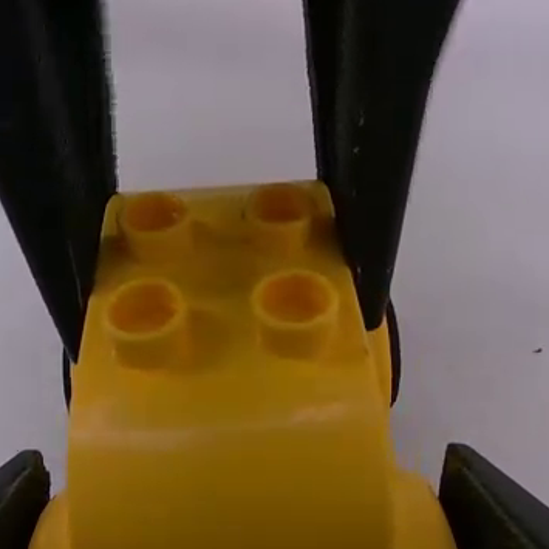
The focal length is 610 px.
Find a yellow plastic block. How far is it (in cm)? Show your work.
Position in the image: (229, 497)
Edges: (71, 405), (387, 401)
Apparent size = √((387 − 71)² + (405 − 401)²) = 316 px
Physical size ≈ 3.5 cm
Depth = focal length × physical size ÷ apparent size = 610 × 3.5 ÷ 316 = 6.8 cm
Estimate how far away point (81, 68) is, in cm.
9.3
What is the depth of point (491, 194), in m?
0.18
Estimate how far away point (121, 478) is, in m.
0.06
